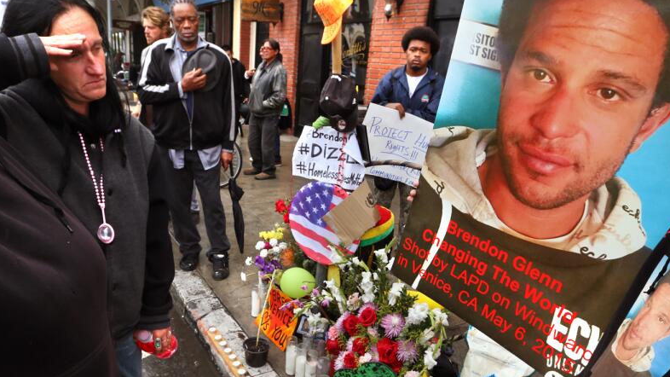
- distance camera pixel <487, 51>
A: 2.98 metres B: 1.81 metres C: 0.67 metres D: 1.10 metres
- B
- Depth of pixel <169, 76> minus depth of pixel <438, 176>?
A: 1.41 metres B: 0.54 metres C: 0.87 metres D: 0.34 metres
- A
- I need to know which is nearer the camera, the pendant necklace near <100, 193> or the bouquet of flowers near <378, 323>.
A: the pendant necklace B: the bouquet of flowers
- A
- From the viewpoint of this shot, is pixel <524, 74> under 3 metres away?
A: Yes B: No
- A
